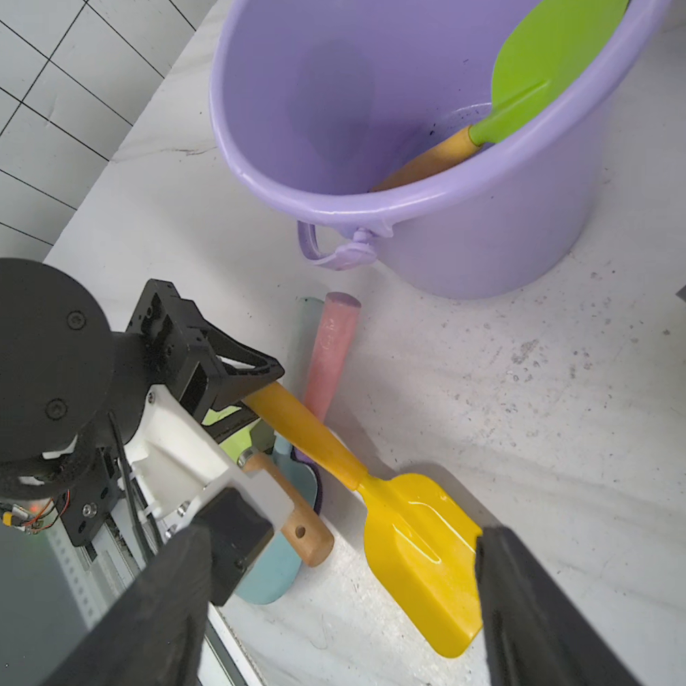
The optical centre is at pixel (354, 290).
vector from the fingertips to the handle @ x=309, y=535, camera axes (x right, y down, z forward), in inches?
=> (-0.8, 3.6, 7.4)
